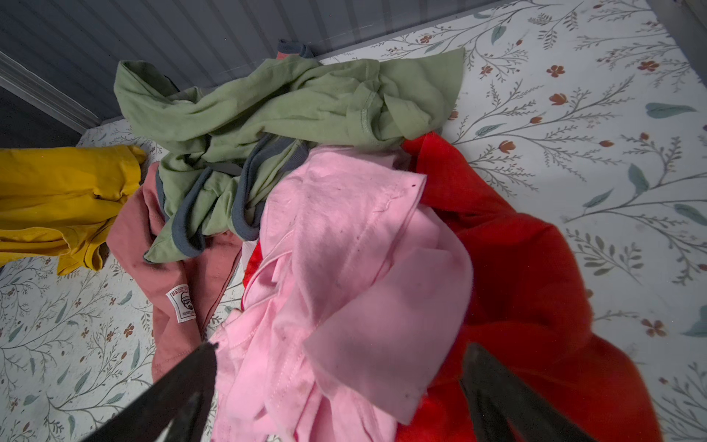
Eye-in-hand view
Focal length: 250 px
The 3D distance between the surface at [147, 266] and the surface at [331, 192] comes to 28.9 centimetres.
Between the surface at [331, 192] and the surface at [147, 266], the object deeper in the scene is the surface at [147, 266].
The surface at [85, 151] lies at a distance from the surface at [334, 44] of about 47.4 centimetres.
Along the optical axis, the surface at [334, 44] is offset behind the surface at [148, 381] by 15.9 centimetres.
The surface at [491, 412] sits 8.2 centimetres from the camera.
